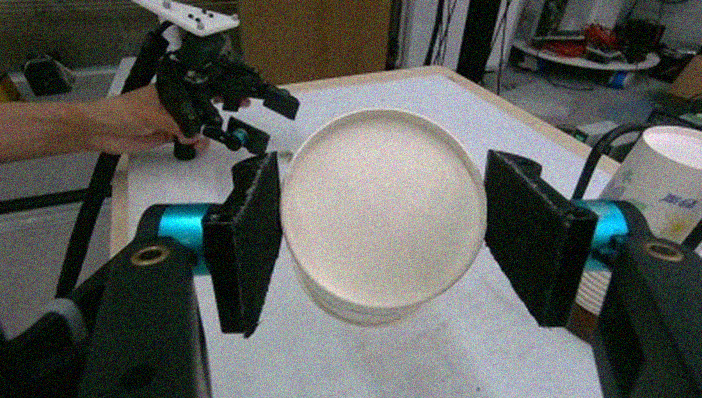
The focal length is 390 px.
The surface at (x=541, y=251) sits 8.2cm from the camera.
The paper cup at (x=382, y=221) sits 10.3cm from the camera.
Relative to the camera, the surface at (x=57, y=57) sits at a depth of 231.2cm.
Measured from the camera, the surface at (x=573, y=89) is 266.1cm away.
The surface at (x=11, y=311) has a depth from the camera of 105.7cm.
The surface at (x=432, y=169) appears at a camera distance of 10.7cm.
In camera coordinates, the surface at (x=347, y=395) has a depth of 23.5cm.
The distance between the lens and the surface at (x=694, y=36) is 296.8cm.
